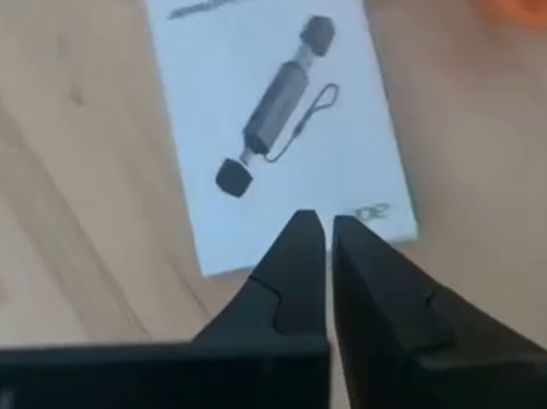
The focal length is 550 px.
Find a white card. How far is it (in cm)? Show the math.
Location: (256, 76)
Edge pixels: (173, 130), (382, 86)
Apparent size = sqrt((382 - 173)^2 + (130 - 86)^2) = 214 px
Physical size: about 8.2 cm
Distance = focal length * physical size / apparent size = 550 * 8.2 / 214 = 21.1 cm
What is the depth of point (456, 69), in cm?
21.2
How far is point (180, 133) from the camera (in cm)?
21.3
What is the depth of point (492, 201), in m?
0.209
